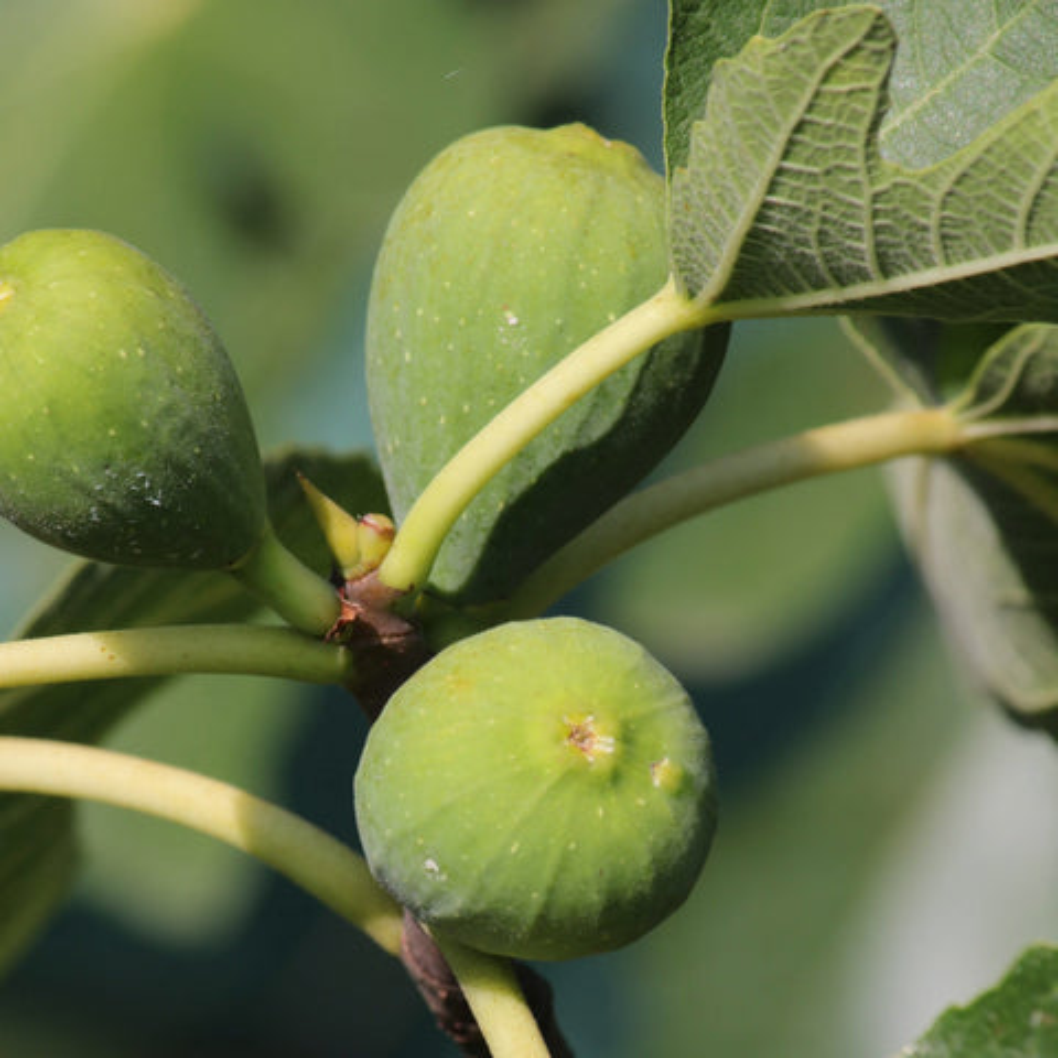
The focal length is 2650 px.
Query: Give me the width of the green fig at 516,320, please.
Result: 0.04 m
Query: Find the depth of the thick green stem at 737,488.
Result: 0.33 m
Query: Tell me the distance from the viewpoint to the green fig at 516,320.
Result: 0.31 m
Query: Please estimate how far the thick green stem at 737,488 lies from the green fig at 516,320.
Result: 0.04 m
